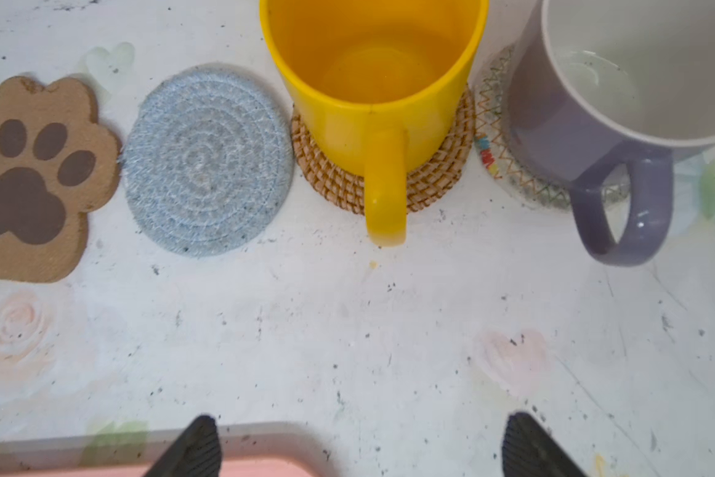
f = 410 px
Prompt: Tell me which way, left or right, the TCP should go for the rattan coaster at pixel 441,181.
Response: right

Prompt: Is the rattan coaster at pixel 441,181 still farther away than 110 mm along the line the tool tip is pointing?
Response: yes

